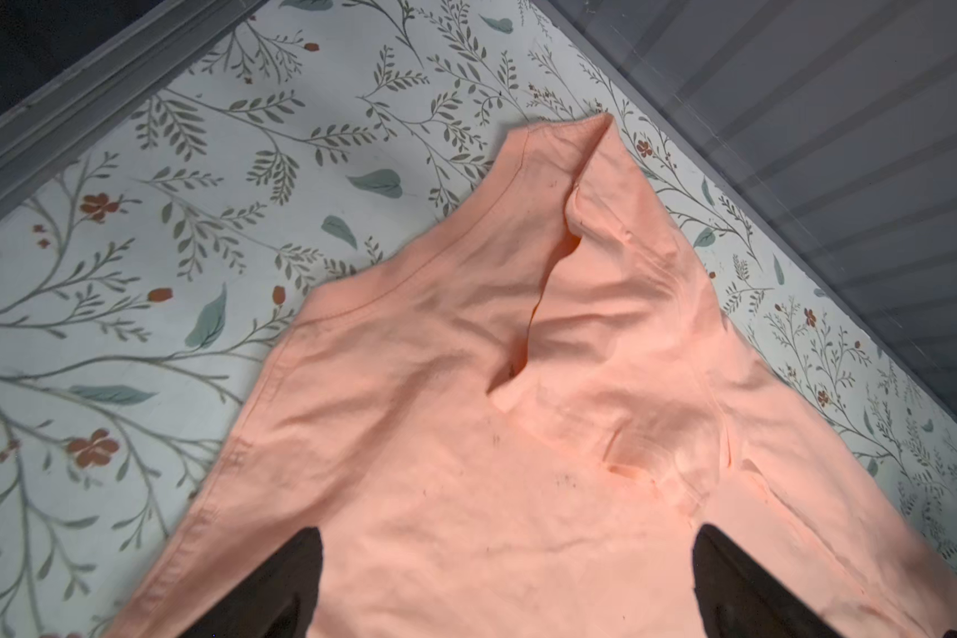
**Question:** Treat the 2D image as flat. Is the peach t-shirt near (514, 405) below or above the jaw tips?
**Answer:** Above

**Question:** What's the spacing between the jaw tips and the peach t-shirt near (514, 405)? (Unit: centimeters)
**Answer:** About 15.0 cm

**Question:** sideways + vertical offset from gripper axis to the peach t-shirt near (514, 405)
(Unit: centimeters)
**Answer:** Right: 0.8 cm, then down: 6.0 cm

